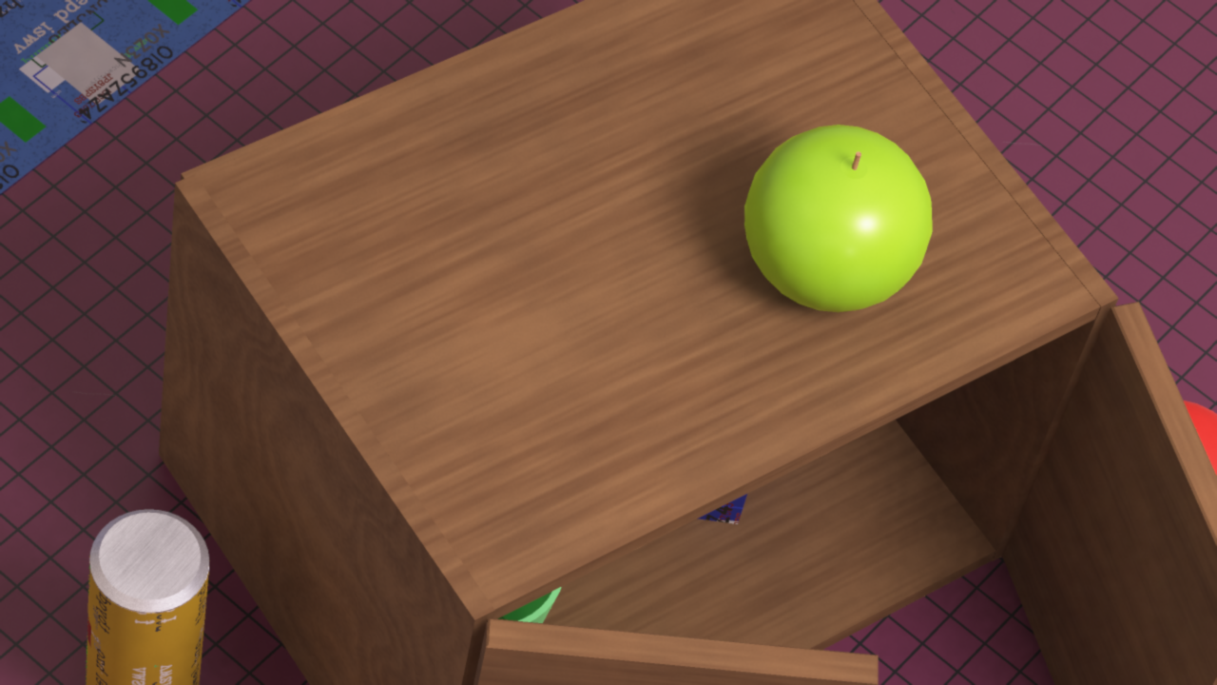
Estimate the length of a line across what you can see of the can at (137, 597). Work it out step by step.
True size: about 5.2 cm
Edge pixels: (88, 596), (206, 599)
Apparent size = sqrt((206 - 88)^2 + (599 - 596)^2) = 118 px
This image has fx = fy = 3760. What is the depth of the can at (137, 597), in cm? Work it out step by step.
Distance = focal length * true size / apparent size = 3760 * 5.2 / 118 = 165.7 cm
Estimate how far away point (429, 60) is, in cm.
201.7
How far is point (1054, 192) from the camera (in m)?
2.023
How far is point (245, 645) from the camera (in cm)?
180.7
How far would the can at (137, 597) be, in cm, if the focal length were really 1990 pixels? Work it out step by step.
Distance = focal length * true size / apparent size = 1990 * 5.2 / 118 = 87.7 cm
